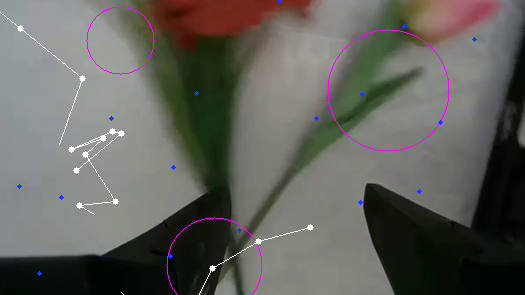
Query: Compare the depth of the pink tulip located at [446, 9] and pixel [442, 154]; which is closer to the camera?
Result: The pink tulip located at [446, 9].
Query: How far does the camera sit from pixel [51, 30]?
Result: 16.6 cm.
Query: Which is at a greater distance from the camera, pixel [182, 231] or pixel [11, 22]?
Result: Pixel [11, 22].
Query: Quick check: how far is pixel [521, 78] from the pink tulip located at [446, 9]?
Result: 8.7 cm.
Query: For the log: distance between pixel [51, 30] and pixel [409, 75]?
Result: 22.1 cm.
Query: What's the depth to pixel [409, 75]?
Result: 18.7 cm.
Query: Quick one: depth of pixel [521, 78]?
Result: 18.6 cm.
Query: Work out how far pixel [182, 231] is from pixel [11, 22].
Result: 17.9 cm.
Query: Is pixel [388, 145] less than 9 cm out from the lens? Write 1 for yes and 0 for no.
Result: 0
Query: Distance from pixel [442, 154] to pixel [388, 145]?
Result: 4.2 cm.
